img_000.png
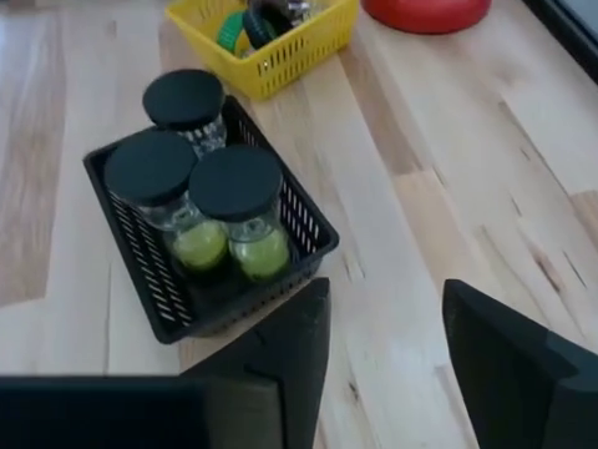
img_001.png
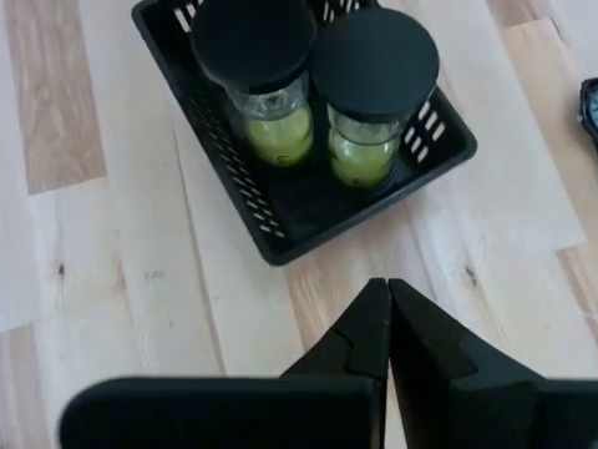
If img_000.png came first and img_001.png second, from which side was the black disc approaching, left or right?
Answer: left
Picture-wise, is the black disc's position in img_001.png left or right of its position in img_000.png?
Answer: right
